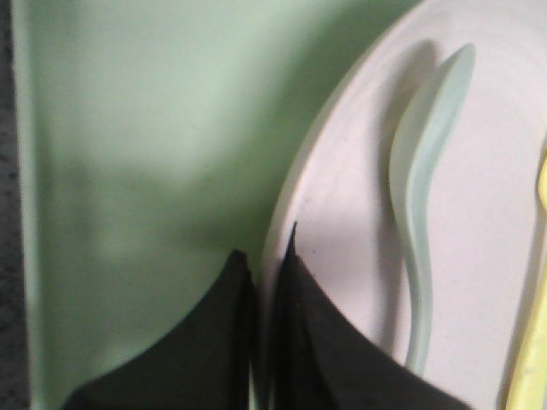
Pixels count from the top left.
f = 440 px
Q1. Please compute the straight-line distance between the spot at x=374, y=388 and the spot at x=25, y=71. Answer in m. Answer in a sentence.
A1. The actual distance between the spot at x=374, y=388 and the spot at x=25, y=71 is close to 0.108 m.

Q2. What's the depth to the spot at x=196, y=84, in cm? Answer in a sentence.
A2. The distance from the camera to the spot at x=196, y=84 is 13.9 cm.

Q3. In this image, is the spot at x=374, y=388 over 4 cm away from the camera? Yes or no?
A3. Yes

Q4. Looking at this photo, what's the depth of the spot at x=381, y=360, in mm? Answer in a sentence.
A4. Along the camera's viewing axis, the spot at x=381, y=360 is 74 mm out.

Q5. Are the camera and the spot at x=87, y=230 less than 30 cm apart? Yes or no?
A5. Yes

